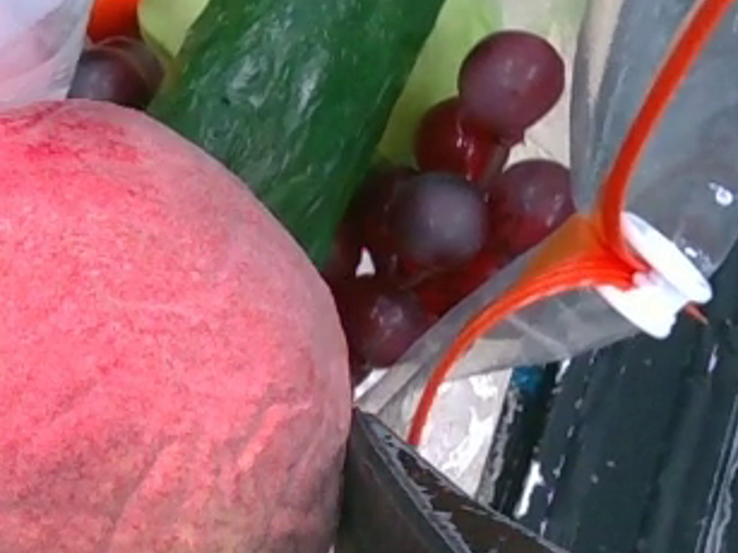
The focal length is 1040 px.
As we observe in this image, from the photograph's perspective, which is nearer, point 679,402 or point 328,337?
point 328,337

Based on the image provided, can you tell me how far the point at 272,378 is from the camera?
117mm

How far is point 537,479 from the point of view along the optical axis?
346 millimetres

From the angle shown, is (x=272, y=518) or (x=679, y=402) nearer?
(x=272, y=518)

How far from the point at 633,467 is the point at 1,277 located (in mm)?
282

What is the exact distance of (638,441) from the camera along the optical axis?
35.7cm

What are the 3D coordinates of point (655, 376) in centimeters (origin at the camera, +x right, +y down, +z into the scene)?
(9.0, 3.2, 36.1)

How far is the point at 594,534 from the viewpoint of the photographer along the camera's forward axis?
0.349 meters

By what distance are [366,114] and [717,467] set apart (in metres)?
0.215

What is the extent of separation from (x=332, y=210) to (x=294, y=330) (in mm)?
82

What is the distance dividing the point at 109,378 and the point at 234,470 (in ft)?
0.056

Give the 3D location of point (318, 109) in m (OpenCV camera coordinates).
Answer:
(-0.010, -0.031, 0.194)

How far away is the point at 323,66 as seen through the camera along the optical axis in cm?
19.4

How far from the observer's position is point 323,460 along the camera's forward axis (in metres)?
0.123

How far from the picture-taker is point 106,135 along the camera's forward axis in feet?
0.407

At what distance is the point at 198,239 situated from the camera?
0.118 m

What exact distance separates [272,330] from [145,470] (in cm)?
2.2

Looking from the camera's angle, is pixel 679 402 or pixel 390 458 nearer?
pixel 390 458

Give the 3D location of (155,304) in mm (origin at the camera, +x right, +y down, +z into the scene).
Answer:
(-24, 3, 112)

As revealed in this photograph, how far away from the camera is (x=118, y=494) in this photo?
10.7 centimetres

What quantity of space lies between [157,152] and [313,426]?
0.125ft
